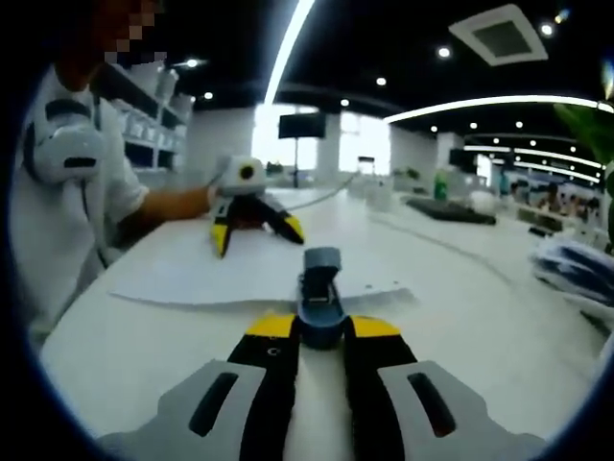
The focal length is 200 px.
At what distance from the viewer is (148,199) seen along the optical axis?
13.64 inches

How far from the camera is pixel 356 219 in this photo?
0.449 metres

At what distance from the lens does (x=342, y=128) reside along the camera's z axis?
451.1 centimetres

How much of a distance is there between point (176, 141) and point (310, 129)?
2.311 m

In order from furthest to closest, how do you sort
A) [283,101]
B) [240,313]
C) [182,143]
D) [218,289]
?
1. [283,101]
2. [182,143]
3. [218,289]
4. [240,313]

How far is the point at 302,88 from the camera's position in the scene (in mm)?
3432

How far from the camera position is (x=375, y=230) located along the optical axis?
37.0 centimetres

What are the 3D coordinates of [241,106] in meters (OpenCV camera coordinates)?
(-1.706, -2.634, 3.761)

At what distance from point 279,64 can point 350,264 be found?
11.035 feet

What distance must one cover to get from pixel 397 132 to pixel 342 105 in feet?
5.367

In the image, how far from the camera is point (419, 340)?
0.107 m

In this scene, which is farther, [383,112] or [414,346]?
[383,112]

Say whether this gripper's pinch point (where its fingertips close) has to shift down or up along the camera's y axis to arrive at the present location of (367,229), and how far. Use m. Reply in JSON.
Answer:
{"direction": "up", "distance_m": 0.047}

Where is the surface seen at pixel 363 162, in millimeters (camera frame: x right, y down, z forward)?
(182, -250, 786)

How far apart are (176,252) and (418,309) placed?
0.953 ft

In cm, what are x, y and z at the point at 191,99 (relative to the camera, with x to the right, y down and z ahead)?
(-237.0, -234.2, 273.7)

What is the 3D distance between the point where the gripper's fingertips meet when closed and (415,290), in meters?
0.089

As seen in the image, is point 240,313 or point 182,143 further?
point 182,143

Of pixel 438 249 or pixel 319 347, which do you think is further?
pixel 438 249

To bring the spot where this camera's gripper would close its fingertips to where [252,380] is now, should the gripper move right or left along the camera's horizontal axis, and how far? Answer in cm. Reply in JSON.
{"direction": "left", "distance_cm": 3.2}

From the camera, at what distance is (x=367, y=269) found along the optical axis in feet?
0.702

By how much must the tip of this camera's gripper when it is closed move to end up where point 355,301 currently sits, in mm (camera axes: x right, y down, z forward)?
(19, 7, 29)

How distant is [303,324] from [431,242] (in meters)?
0.281

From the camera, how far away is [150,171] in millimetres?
1718

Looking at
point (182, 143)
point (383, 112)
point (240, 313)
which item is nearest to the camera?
point (240, 313)

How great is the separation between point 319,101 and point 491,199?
4.750 meters

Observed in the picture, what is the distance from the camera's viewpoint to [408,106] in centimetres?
390.9
